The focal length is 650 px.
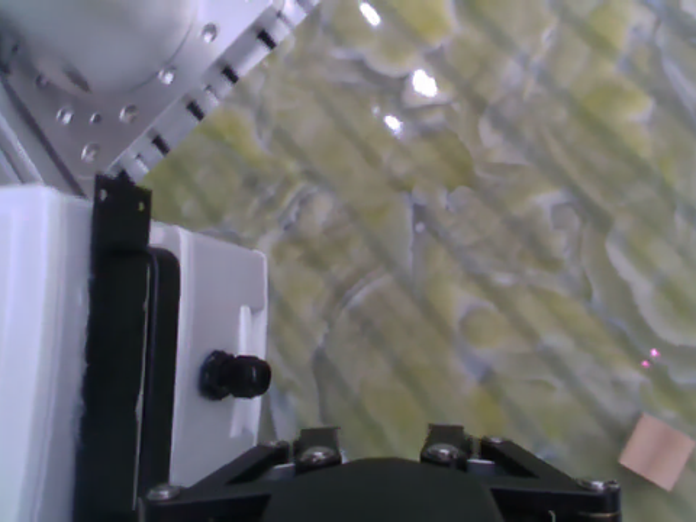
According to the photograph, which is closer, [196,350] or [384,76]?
[196,350]

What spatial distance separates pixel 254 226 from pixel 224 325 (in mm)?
99

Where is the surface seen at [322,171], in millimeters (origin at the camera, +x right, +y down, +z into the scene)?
(-18, -65, 477)

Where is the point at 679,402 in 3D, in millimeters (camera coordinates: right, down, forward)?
(192, 82, 370)

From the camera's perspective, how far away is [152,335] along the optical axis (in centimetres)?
31.8

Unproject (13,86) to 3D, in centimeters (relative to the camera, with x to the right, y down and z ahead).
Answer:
(-29.0, -15.2, 59.4)

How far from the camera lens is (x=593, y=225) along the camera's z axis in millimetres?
401

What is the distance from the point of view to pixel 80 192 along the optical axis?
556 mm

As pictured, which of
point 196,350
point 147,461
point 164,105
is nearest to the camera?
point 147,461

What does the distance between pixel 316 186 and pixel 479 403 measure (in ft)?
0.625

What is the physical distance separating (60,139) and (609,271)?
1.459 ft

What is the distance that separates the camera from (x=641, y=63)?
404 millimetres

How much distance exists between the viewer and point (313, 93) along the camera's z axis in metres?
0.488

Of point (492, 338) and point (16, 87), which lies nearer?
point (492, 338)

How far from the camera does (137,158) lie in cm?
53.8

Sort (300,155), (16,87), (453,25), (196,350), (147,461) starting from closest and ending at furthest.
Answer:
(147,461) → (196,350) → (453,25) → (300,155) → (16,87)

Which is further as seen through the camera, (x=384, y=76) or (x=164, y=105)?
(x=164, y=105)

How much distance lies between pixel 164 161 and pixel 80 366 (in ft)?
0.838

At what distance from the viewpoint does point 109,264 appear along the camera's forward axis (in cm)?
32.1

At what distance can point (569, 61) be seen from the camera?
42.1 cm

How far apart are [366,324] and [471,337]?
0.242 feet

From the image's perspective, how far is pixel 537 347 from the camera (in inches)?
15.90

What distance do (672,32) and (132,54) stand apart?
1.256 feet
